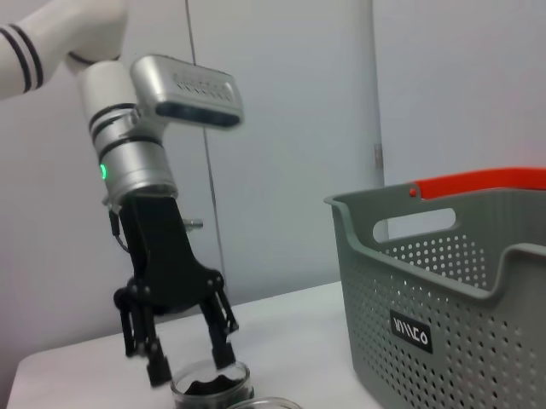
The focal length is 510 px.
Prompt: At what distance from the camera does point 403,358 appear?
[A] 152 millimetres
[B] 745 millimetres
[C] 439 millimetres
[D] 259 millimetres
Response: [C]

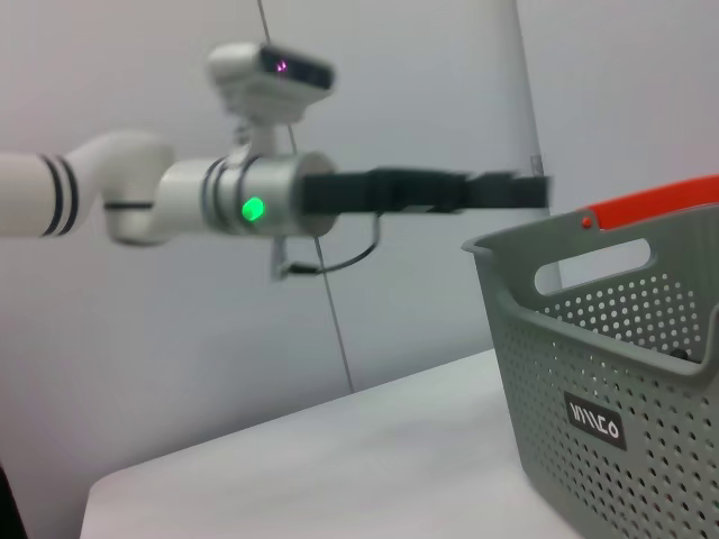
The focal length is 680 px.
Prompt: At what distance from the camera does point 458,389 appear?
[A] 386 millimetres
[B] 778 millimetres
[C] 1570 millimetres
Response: [B]

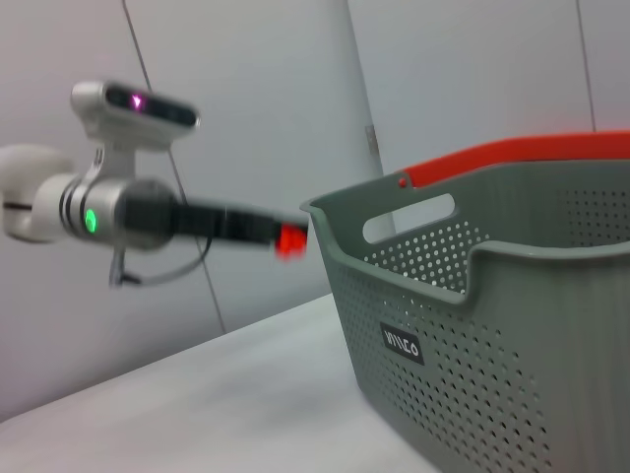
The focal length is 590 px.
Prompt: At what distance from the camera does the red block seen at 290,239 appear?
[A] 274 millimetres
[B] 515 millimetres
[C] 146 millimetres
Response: [B]

